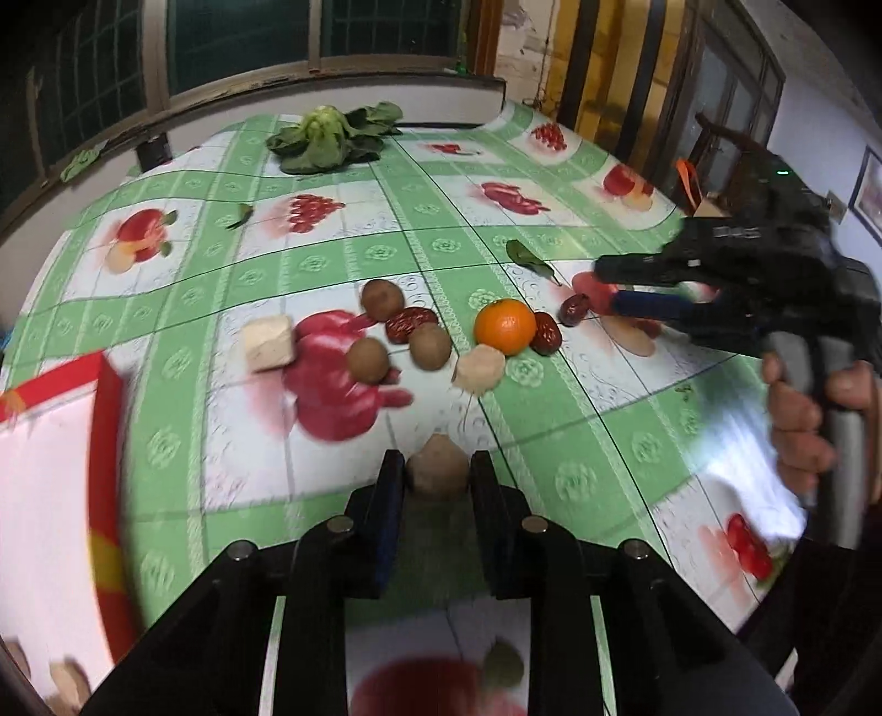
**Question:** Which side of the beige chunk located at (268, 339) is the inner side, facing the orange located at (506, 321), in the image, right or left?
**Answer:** Right

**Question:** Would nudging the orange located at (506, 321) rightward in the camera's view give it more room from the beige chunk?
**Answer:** Yes

